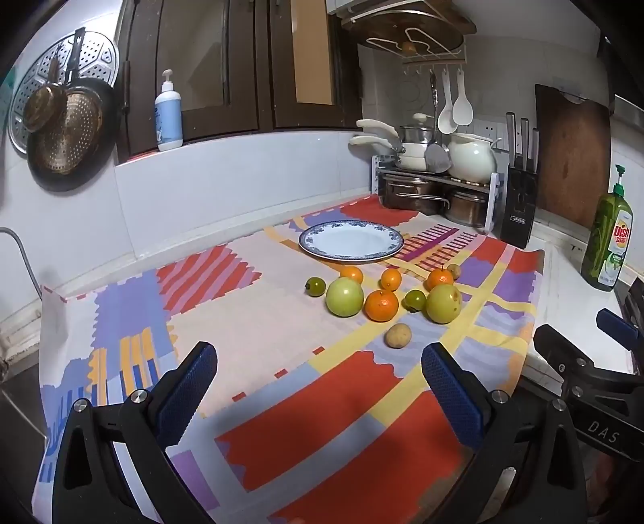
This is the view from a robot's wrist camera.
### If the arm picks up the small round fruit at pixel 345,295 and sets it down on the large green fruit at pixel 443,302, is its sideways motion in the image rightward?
Yes.

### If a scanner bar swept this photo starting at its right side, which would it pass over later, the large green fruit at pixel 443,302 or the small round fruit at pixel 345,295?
The small round fruit.

